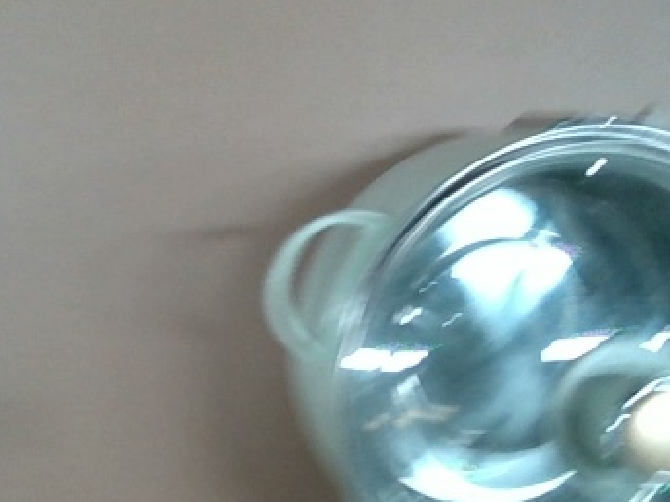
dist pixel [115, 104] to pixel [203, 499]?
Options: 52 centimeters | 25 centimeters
25 centimeters
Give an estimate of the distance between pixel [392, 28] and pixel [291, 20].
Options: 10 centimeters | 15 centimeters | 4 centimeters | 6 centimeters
6 centimeters
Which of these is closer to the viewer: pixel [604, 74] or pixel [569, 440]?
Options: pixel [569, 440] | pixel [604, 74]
pixel [569, 440]
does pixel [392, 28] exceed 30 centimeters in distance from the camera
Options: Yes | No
Yes
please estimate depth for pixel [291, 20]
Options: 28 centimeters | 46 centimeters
46 centimeters
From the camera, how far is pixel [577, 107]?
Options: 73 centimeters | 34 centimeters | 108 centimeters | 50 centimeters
50 centimeters
